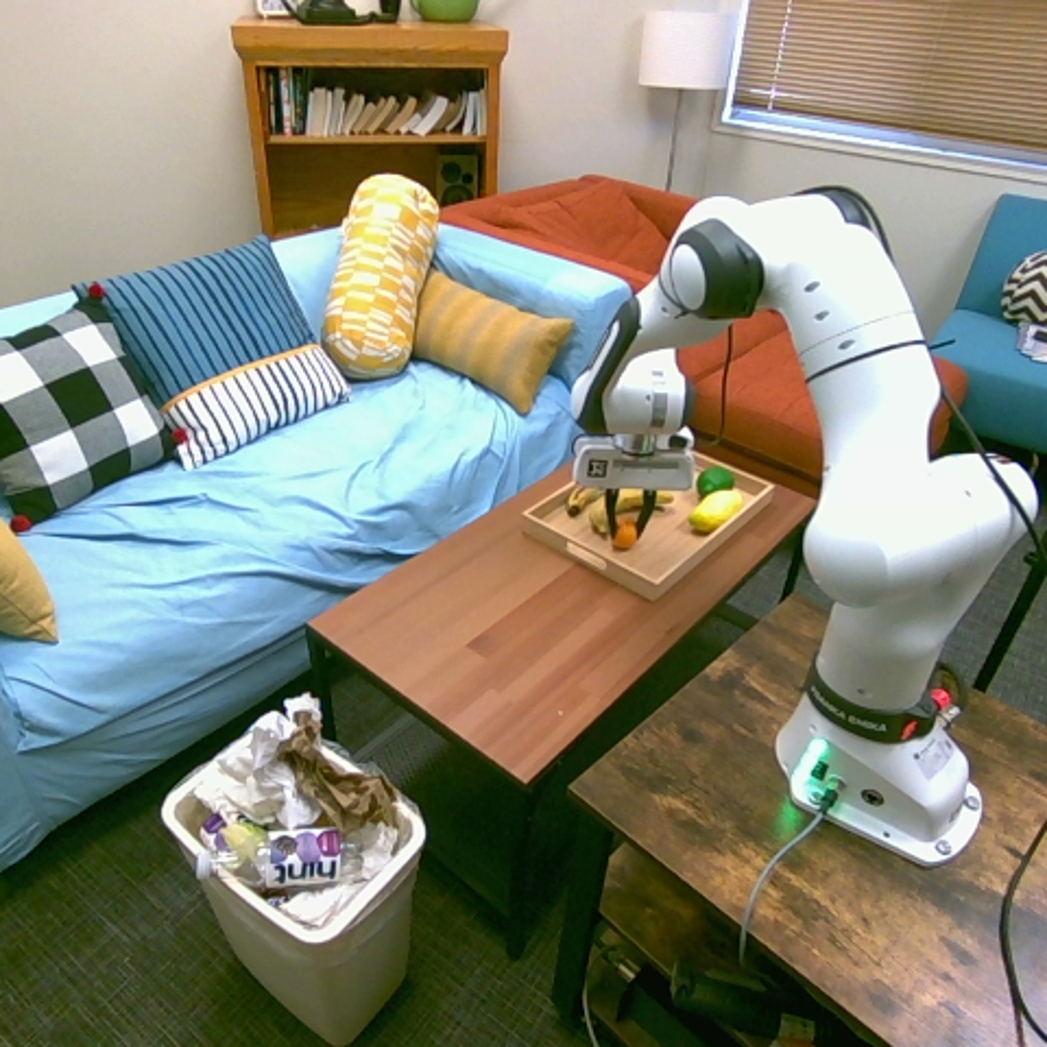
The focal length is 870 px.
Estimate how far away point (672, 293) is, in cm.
106.9
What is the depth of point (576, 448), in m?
1.43
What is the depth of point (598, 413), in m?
1.24
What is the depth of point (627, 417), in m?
1.25
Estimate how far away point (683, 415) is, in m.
1.26
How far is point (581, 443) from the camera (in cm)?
142.1
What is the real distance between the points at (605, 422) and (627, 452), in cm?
16.5
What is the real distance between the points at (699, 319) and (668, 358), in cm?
23.2
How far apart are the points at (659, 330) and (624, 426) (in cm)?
19.3
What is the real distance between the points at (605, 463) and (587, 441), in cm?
4.6
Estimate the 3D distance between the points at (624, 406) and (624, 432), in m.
0.05
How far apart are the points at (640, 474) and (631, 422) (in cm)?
18.6
